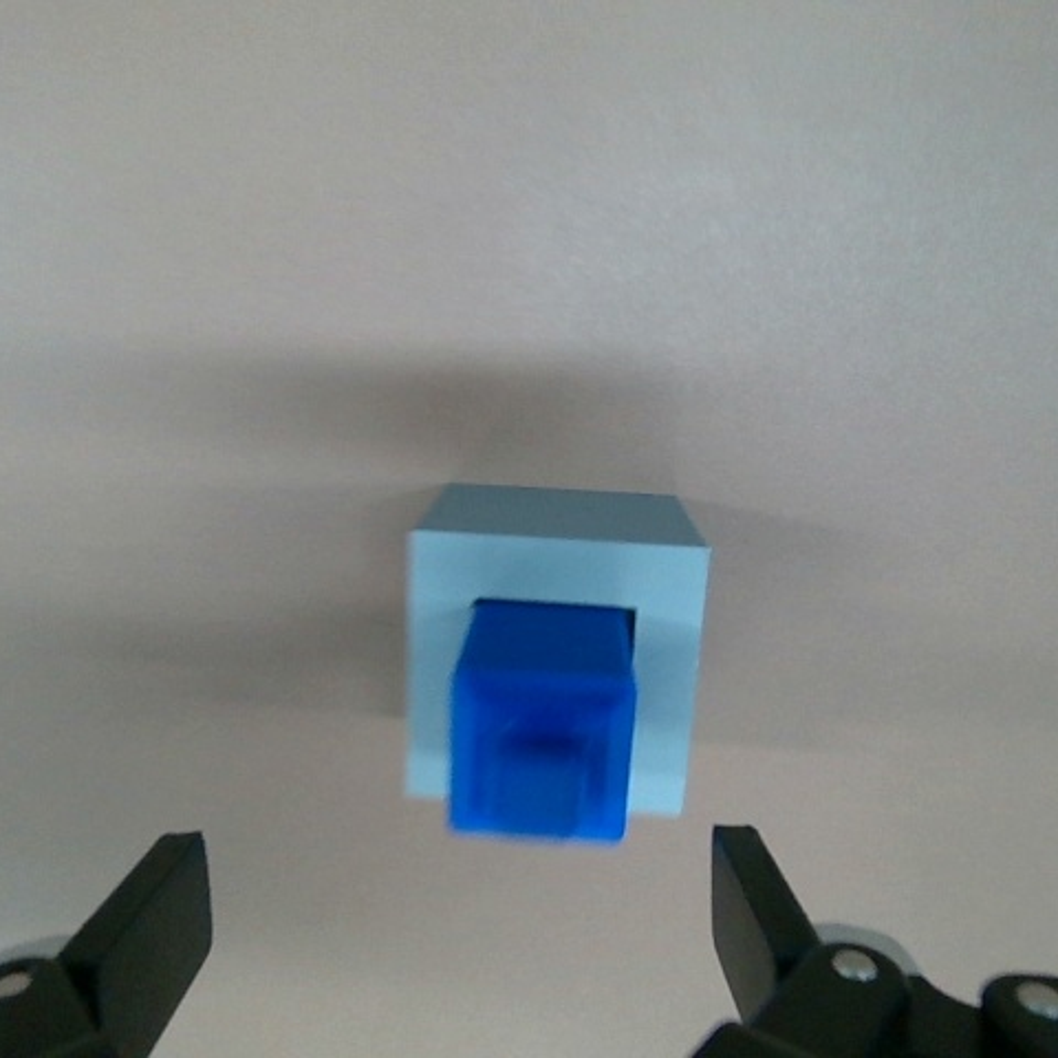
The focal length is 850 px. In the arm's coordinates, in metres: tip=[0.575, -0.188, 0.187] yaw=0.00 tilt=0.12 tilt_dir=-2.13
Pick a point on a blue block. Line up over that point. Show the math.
Blue block: pixel (543, 682)
Going straight down, the gripper lands at: (497, 692)
Gap right in the image: about 0.011 m
Gap up in the image: about 0.002 m
Image right, in the arm's axes = (cos(yaw), sin(yaw)) = (cos(0.00), sin(0.00)) = (1.000, 0.000)
Image up, in the arm's axes = (-sin(yaw), cos(yaw)) = (0.000, 1.000)
Move = gap right * image right + gap up * image up = 0.011 * (1.000, 0.000) + 0.002 * (0.000, 1.000) = (0.011, 0.002) m
Goal = tip + move = (0.575, -0.188) + (0.011, 0.002) = (0.586, -0.186) m
Distance to move = sqrt(0.011^2 + 0.002^2) = 0.011 m
Already lined up (within 0.02 m)? 0.011 < 0.02, so yes
